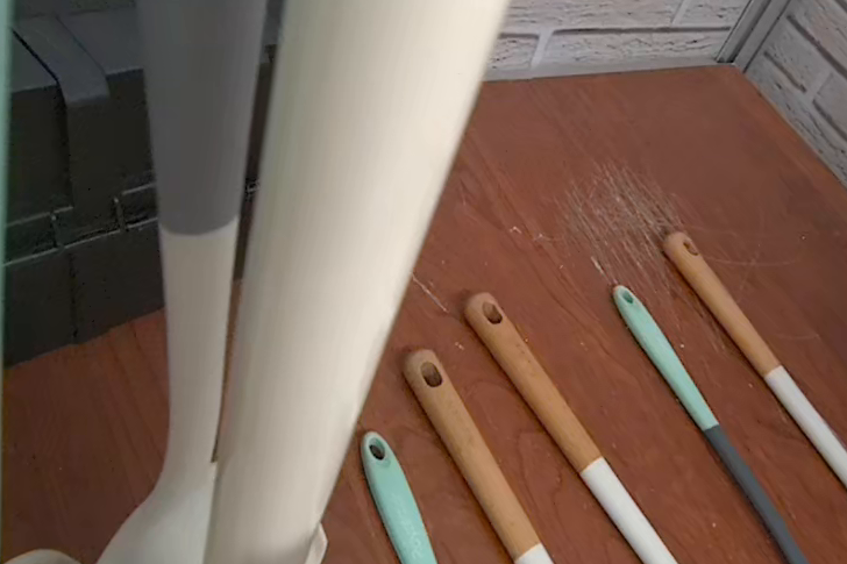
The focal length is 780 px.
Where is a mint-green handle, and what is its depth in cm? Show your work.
Location: (635, 315)
Opposite edges: (615, 286), (713, 427)
Apparent size = √((713 − 615)² + (427 − 286)²) = 172 px
Actual size ≈ 11.0 cm
Depth = focal length × actual size / apparent size = 780 × 11.0 / 172 = 49.9 cm
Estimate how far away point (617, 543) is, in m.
0.437
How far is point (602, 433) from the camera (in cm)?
48.2
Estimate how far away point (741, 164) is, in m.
0.735
